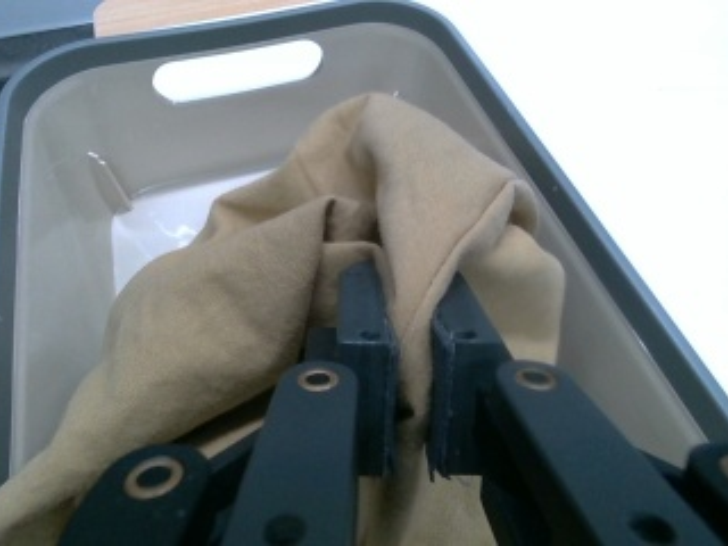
pixel (667,476) range from camera ... 2.5 inches
the slotted handle at (237,71) range from camera ... 11.1 inches
pixel (708,101) range from camera ... 13.6 inches
pixel (32,101) range from camera ... 7.9 inches
pixel (503,278) range from camera ... 4.2 inches
